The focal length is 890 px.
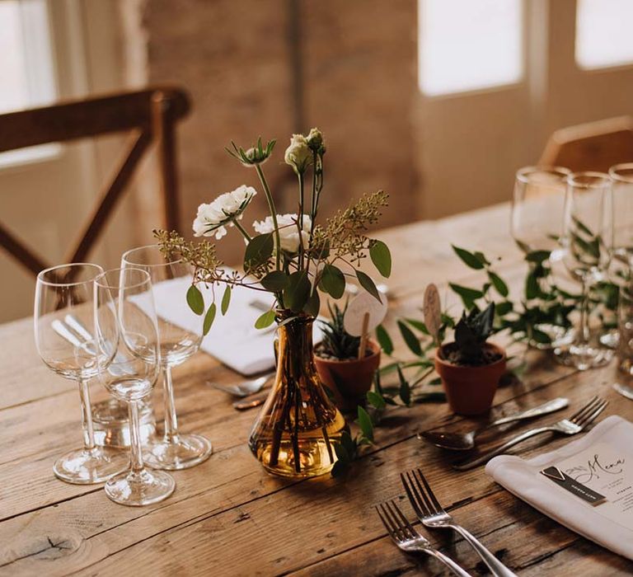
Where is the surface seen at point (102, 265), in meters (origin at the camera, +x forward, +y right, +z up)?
(3.29, -0.79, 0.09)

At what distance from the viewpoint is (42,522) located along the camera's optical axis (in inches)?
40.6

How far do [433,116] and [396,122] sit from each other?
1.49 ft

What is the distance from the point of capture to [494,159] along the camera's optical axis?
449cm

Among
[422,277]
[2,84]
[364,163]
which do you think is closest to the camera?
[422,277]

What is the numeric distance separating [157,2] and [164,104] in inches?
33.8

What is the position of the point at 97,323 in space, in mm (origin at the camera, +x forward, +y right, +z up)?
(1021, -251, -40)

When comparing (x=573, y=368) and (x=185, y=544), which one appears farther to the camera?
(x=573, y=368)

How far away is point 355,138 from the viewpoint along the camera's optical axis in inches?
146

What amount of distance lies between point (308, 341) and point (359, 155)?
273cm

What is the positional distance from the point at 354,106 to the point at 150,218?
3.28 ft

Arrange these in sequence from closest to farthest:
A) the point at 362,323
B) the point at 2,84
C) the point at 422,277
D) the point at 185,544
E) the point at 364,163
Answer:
the point at 185,544
the point at 362,323
the point at 422,277
the point at 2,84
the point at 364,163

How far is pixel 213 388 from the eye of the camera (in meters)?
1.35

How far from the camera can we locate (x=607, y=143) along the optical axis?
2.66 m

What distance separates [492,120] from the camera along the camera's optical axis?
440 cm

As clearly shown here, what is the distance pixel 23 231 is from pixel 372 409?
86.3 inches

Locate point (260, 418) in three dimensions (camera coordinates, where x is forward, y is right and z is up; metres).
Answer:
(1.11, -0.07, -0.16)

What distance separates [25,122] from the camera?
2158 mm

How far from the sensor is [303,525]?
1002 mm

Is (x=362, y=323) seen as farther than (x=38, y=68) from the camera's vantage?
No

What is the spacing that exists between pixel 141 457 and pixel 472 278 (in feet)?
2.83

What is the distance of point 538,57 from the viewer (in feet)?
14.4

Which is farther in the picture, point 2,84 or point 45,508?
point 2,84
